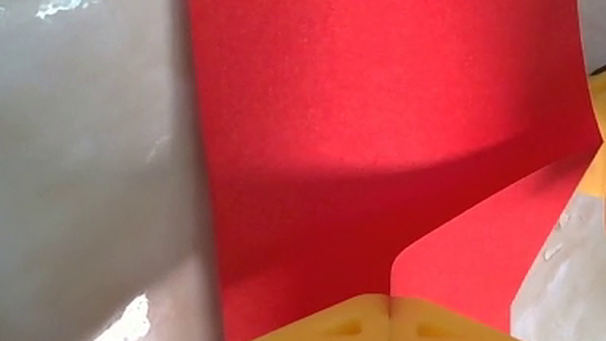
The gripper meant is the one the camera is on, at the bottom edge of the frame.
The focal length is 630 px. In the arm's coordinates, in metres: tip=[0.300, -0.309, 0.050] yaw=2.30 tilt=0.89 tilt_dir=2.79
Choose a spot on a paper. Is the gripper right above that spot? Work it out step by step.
Paper: pixel (364, 0)
Spot straight below the gripper: (274, 281)
Error right in the image ≈ 0.022 m
Error up in the image ≈ 0.052 m
Image right, in the arm's axes = (cos(yaw), sin(yaw)) = (cos(2.30), sin(2.30)) = (-0.666, 0.746)
Image up, in the arm's axes = (-sin(yaw), cos(yaw)) = (-0.746, -0.666)
Move = error right × image right + error up × image up = 0.022 × (-0.666, 0.746) + 0.052 × (-0.746, -0.666) = (-0.053, -0.018) m
Goal = tip + move = (0.300, -0.309) + (-0.053, -0.018) = (0.247, -0.327) m
Length of the move = √((-0.053)² + (-0.018)²) = 0.056 m
Lined up (within 0.02 m)? 0.056 ≥ 0.02, so no
